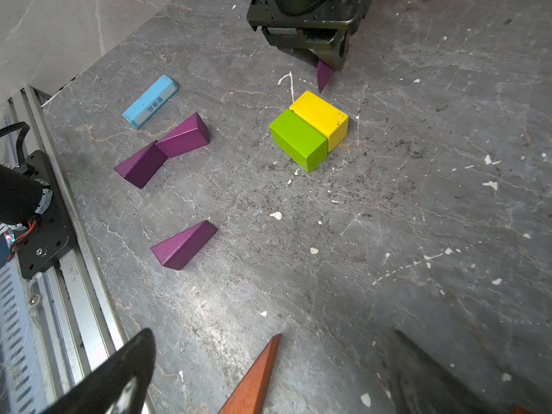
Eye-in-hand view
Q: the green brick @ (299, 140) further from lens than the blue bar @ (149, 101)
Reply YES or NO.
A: NO
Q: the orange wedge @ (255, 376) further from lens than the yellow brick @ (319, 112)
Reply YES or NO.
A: NO
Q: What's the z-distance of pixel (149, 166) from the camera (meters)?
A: About 0.292 meters.
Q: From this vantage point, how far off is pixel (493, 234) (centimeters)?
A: I'd say 19.8 centimeters.
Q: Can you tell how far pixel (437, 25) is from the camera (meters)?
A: Estimated at 0.293 meters.
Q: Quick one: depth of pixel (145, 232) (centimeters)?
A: Looks like 27.3 centimeters.
